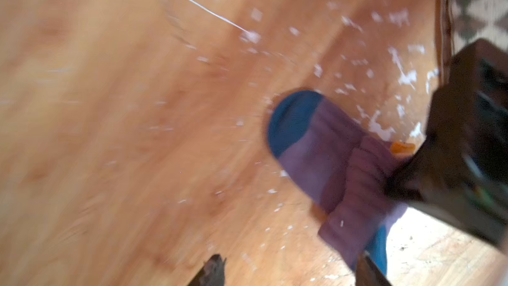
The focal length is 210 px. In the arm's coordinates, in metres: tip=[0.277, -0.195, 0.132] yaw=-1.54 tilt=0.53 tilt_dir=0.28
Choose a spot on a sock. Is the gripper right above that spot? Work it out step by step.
Sock: pixel (337, 162)
Where the gripper would land: (300, 204)
Offset right in the image: about 0.035 m
Offset up in the image: about 0.039 m
Image right, in the arm's axes = (cos(yaw), sin(yaw)) = (cos(-1.54), sin(-1.54)) = (0.031, -1.000)
Image up, in the arm's axes = (-sin(yaw), cos(yaw)) = (1.000, 0.031)
Move = offset right * image right + offset up * image up = 0.035 * (0.031, -1.000) + 0.039 * (1.000, 0.031) = (0.040, -0.034) m
Target = tip + move = (0.277, -0.195) + (0.040, -0.034) = (0.317, -0.229) m
Length of the move = sqrt(0.040^2 + (-0.034)^2) = 0.052 m
Lined up (within 0.02 m)? 0.052 >= 0.02, so no
